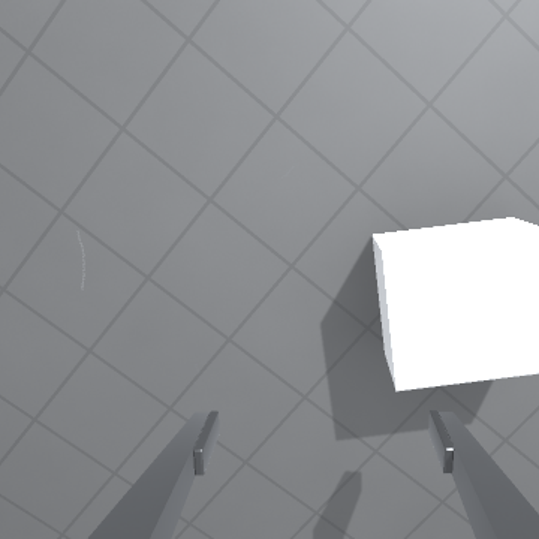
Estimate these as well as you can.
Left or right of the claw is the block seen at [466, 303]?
Should be right.
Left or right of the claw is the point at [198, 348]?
Should be left.
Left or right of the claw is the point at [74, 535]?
Should be left.
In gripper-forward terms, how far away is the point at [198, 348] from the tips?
About 3.9 centimetres, forward only.
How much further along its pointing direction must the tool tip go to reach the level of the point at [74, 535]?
Around 3.9 centimetres to go.
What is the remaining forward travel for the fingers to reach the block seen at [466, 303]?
0.8 centimetres or so.
